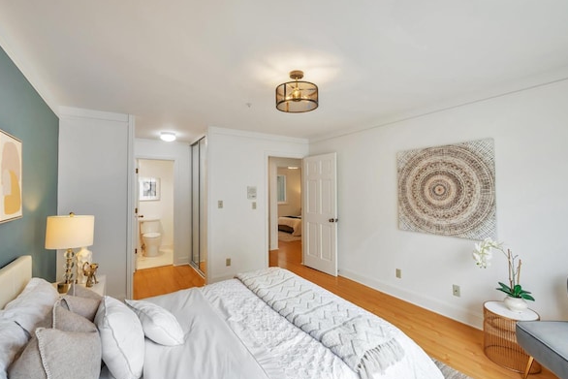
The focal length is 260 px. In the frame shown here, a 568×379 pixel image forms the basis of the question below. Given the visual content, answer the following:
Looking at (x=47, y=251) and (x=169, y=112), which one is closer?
(x=47, y=251)

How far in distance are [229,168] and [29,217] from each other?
2312mm

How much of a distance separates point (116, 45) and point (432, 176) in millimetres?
3185

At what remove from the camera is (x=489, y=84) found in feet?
7.93

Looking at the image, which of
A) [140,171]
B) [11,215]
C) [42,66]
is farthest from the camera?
[140,171]

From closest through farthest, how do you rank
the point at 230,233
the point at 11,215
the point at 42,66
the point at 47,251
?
1. the point at 11,215
2. the point at 42,66
3. the point at 47,251
4. the point at 230,233

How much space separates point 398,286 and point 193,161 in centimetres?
403

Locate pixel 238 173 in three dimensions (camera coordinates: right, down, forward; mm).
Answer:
(-704, -237, 4063)

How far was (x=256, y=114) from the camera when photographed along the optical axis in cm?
331

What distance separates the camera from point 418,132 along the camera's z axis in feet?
10.2

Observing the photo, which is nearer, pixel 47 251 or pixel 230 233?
pixel 47 251

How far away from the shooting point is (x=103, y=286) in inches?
95.5

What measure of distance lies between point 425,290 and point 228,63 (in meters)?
3.18

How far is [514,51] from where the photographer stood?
6.19ft

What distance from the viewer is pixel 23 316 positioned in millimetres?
1200

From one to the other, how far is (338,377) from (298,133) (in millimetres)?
3651

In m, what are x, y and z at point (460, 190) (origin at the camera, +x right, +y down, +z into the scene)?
(1.87, 0.01, 2.71)

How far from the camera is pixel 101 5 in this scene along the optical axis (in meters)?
1.43

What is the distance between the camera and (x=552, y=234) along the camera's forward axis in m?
2.15

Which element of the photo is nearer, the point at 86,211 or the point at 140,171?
the point at 86,211

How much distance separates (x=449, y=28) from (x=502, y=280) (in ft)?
7.51

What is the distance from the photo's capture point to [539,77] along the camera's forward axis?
7.27ft

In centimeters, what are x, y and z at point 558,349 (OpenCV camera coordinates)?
(168, 98, 154)
